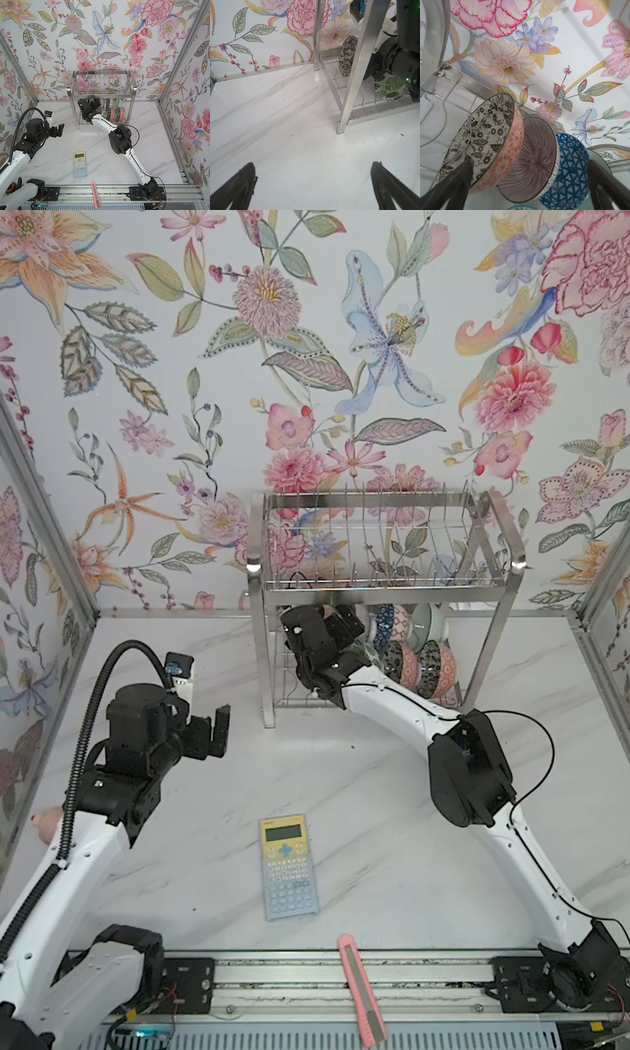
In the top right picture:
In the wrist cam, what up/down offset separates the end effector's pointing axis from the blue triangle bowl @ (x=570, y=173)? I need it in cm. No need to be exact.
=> down 13
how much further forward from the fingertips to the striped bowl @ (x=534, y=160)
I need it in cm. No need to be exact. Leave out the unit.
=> 8
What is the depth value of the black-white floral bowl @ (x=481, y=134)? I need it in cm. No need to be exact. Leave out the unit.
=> 19
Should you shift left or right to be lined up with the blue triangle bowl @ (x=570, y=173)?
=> right
